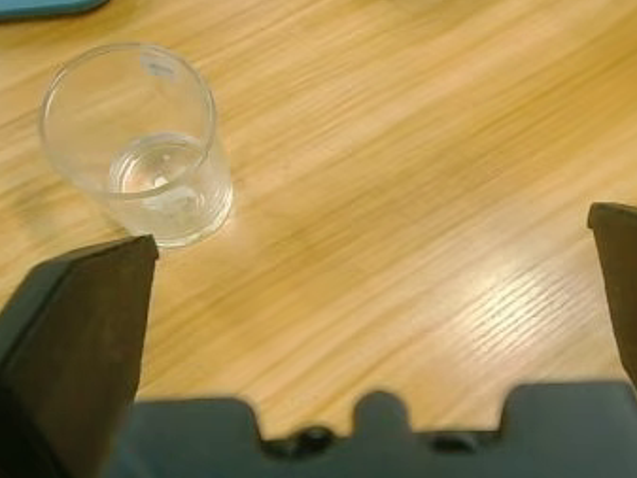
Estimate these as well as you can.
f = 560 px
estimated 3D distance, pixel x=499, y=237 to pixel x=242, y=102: 17.3 centimetres
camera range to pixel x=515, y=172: 33.9 centimetres
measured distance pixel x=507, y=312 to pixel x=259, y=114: 18.7 centimetres
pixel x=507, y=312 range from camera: 31.2 centimetres
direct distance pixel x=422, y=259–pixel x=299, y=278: 7.2 centimetres
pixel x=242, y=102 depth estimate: 34.6 centimetres
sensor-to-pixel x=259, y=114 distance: 34.5 centimetres
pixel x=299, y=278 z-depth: 31.5 centimetres
